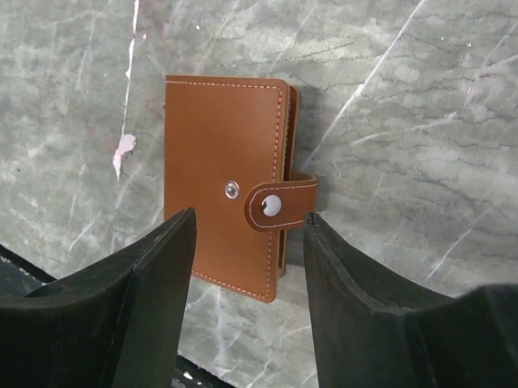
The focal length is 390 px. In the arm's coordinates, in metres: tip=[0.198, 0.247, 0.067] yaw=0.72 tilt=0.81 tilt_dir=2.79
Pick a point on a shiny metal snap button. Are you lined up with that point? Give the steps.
Shiny metal snap button: pixel (272, 202)
Spot straight below the gripper: (271, 204)
Error right in the image ≈ 0.000 m
Error up in the image ≈ 0.000 m
Image right, in the arm's axes = (cos(yaw), sin(yaw)) = (cos(0.72), sin(0.72)) = (0.752, 0.659)
Image up, in the arm's axes = (-sin(yaw), cos(yaw)) = (-0.659, 0.752)
Move = error right × image right + error up × image up = 0.000 × (0.752, 0.659) + 0.000 × (-0.659, 0.752) = (0.000, 0.000) m
Goal = tip + move = (0.198, 0.247) + (0.000, 0.000) = (0.198, 0.247) m
Length of the move = √(0.000² + 0.000²) = 0.000 m
Lined up (within 0.02 m)? 0.000 < 0.02, so yes
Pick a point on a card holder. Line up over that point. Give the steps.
Card holder: pixel (231, 179)
Spot straight below the gripper: (271, 204)
Error right in the image ≈ -0.026 m
Error up in the image ≈ 0.007 m
Image right, in the arm's axes = (cos(yaw), sin(yaw)) = (cos(0.72), sin(0.72)) = (0.752, 0.659)
Image up, in the arm's axes = (-sin(yaw), cos(yaw)) = (-0.659, 0.752)
Move = error right × image right + error up × image up = -0.026 × (0.752, 0.659) + 0.007 × (-0.659, 0.752) = (-0.024, -0.012) m
Goal = tip + move = (0.198, 0.247) + (-0.024, -0.012) = (0.174, 0.235) m
Length of the move = √((-0.024)² + (-0.012)²) = 0.027 m
Lined up already (within 0.02 m)? 0.027 ≥ 0.02, so no
